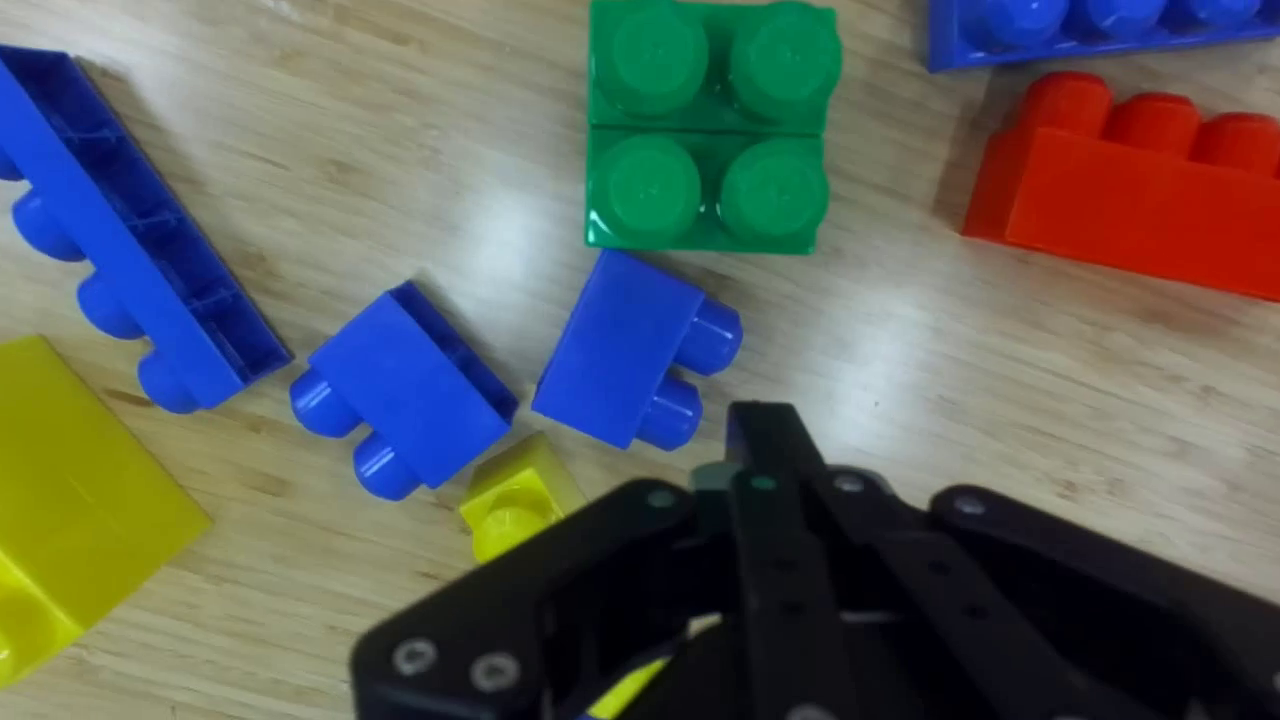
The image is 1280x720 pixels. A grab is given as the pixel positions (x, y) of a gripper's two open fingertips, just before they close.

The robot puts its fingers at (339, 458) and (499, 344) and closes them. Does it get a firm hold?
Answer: Yes

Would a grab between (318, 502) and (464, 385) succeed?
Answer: No

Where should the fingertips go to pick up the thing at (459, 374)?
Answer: [[330, 454], [487, 326]]

